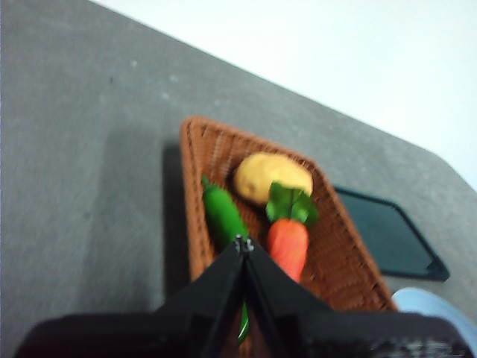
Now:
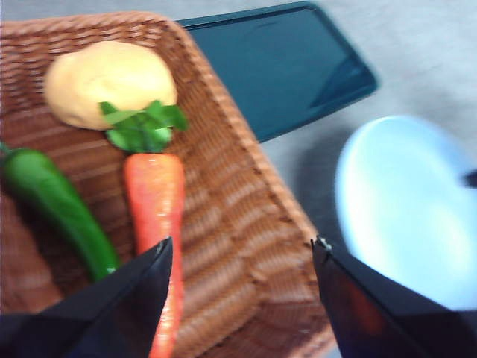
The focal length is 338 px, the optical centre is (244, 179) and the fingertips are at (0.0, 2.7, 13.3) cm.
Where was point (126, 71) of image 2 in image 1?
[293, 170]
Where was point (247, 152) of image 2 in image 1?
[359, 250]
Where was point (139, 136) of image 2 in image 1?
[286, 211]
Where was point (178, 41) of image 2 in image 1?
[319, 176]
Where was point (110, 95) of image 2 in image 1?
[281, 178]
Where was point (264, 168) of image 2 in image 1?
[372, 264]
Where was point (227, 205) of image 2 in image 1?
[333, 291]
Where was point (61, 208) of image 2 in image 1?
[233, 228]
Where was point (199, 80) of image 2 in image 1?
[327, 199]
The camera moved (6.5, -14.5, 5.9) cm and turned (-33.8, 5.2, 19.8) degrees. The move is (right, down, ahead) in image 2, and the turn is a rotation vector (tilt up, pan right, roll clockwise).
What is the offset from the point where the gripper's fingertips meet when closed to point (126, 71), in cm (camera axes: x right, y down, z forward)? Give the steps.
Same point in image 1: (293, 170)
Lens distortion: small
Corrected for the turn = (293, 170) rotated by (33.8, -5.2, -19.8) degrees = (222, -71)
Parallax in y = -71 − 71 = -142 px
Pixels from centre = -71 − 179 = -250 px
Depth = (focal length × move down − pixels from centre × move ahead) / parallax = (338 × (-14.5) − (-250) × 5.9) / (-142) = (-4901 − (-1475)) / (-142) = -3426 / (-142) = 24.1 cm
Right of the camera = (x − centre x) × depth / focal length = (126 − 244) × 24.1 / 338 = -8.4 cm
Down from the camera = (y − centre y) × depth / focal length = (71 − 179) × 24.1 / 338 = -7.7 cm
From the fingertips = (right, down, depth) − fingertips = (-8.4, -7.7, 24.1) − (0.0, 2.7, 13.3) = (-8.4, -10.4, 10.8) cm
Between the fingers? no
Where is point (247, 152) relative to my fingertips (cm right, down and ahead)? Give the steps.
Same point in image 1: (359, 250)
Lens distortion: small
Corrected for the turn = (359, 250) rotated by (33.8, -5.2, -19.8) degrees = (316, 5)
Parallax in y = 5 − 152 = -147 px
Pixels from centre = 5 − 179 = -174 px
Depth = (focal length × move down − pixels from centre × move ahead) / parallax = (338 × (-14.5) − (-174) × 5.9) / (-147) = (-4901 − (-1026.6)) / (-147) = -3874.4 / (-147) = 26.4 cm
Right of the camera = (x − centre x) × depth / focal length = (247 − 244) × 26.4 / 338 = 0.2 cm
Down from the camera = (y − centre y) × depth / focal length = (152 − 179) × 26.4 / 338 = -2.1 cm
From the fingertips = (right, down, depth) − fingertips = (0.2, -2.1, 26.4) − (0.0, 2.7, 13.3) = (0.2, -4.8, 13.1) cm
Between the fingers? no
